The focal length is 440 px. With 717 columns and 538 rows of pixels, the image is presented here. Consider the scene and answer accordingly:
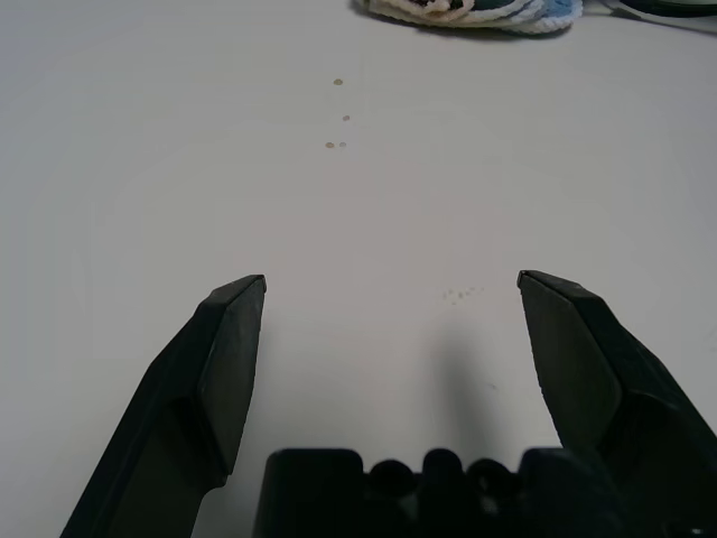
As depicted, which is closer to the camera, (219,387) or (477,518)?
(477,518)

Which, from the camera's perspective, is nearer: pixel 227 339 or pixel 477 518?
pixel 477 518

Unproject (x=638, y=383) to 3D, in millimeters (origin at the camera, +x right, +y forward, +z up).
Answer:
(50, 79, -20)

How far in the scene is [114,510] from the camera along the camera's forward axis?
62 millimetres

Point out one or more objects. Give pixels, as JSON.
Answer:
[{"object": "water", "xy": [345, 118]}]

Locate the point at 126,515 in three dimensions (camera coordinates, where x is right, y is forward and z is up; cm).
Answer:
(-3.4, 6.4, -3.6)

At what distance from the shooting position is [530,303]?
0.120 metres

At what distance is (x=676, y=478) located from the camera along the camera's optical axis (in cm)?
7.1

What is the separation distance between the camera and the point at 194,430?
0.267 ft

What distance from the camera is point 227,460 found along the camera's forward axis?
0.090m

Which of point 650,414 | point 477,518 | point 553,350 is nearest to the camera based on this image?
point 477,518

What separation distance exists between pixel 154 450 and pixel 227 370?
0.024 meters

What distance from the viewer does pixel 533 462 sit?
6.1cm

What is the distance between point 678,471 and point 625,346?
24 millimetres

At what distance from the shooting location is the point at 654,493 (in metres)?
0.075

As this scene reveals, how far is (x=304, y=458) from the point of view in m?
0.063
